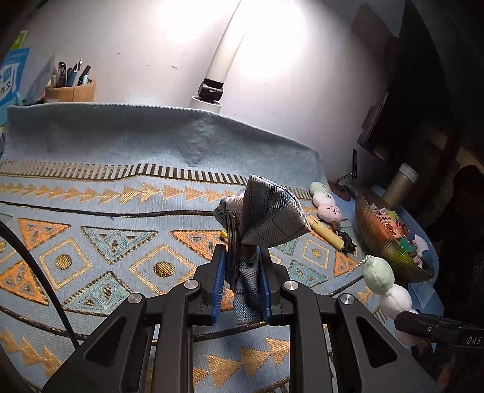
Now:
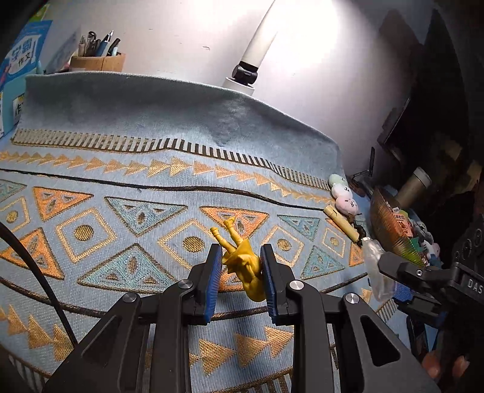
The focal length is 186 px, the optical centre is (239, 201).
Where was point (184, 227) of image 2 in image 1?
[155, 252]
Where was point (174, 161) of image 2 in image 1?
[144, 187]
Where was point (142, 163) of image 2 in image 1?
[115, 190]
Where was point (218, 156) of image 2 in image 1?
[189, 178]
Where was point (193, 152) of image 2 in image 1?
[164, 176]
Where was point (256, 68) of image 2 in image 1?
[221, 84]
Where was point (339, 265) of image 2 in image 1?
[322, 277]
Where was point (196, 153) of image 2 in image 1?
[166, 176]
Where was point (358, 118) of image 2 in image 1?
[336, 121]
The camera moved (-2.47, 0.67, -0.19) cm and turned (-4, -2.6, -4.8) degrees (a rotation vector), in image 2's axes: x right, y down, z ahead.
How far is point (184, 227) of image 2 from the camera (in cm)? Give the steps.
Same point in image 1: (155, 252)
Lens distortion: too large to triangulate
Depth by eye: about 16.5 cm
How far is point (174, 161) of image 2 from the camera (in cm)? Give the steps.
Same point in image 1: (144, 187)
Lens distortion: too large to triangulate
Depth by eye: about 20.2 cm
